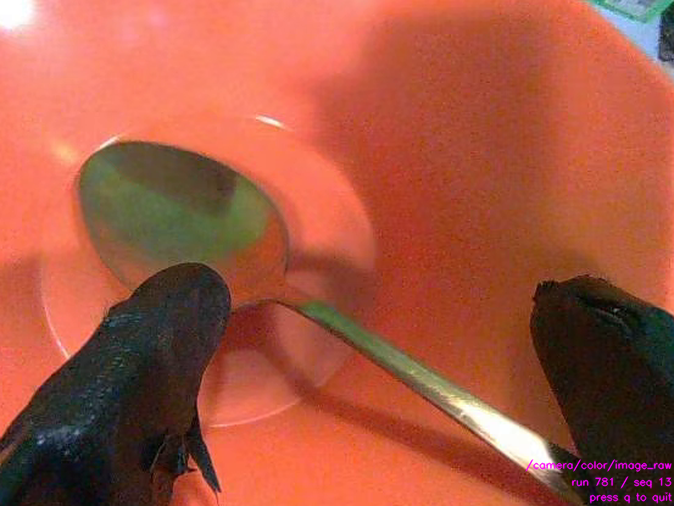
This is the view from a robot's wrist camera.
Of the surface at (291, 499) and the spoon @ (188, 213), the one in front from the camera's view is the surface at (291, 499).
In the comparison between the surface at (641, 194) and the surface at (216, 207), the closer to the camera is the surface at (641, 194).
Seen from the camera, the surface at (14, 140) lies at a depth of 13.4 centimetres.
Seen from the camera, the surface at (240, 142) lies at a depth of 15.8 centimetres.
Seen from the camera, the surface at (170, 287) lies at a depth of 8.4 centimetres.
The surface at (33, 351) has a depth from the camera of 12.3 centimetres.
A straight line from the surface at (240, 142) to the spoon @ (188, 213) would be 3.3 centimetres long.
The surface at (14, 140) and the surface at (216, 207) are 5.7 centimetres apart.
